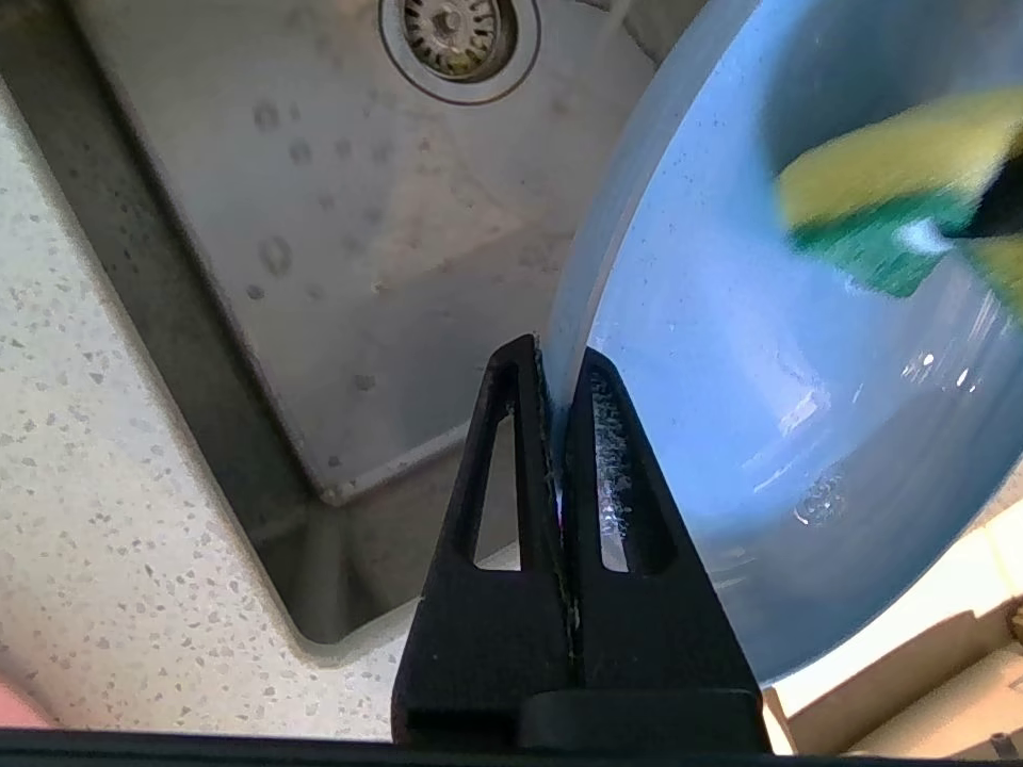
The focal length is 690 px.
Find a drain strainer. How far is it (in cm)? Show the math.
Position in the image: (460, 44)
Edge pixels: (388, 51), (536, 51)
Apparent span = 536 - 388 = 148 px
Actual span ≈ 11.2 cm
Depth = focal length * actual span / apparent span = 690 * 11.2 / 148 = 52.2 cm
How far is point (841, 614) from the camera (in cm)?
20.1
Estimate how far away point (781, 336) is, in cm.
18.4
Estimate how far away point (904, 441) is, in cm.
21.4
